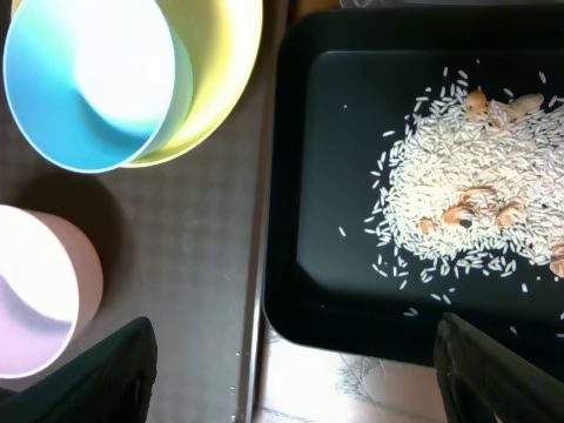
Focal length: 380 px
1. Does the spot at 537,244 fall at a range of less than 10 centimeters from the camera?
No
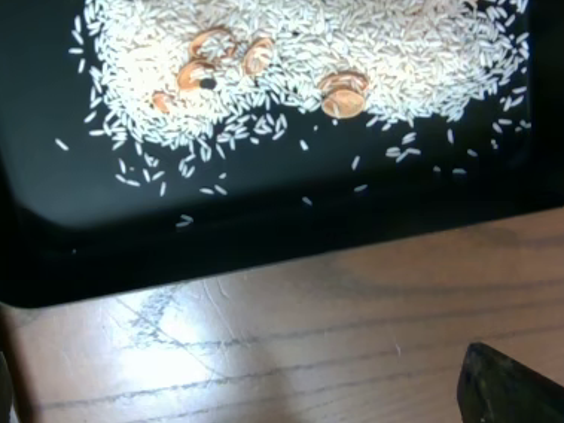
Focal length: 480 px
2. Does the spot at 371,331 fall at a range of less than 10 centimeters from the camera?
No
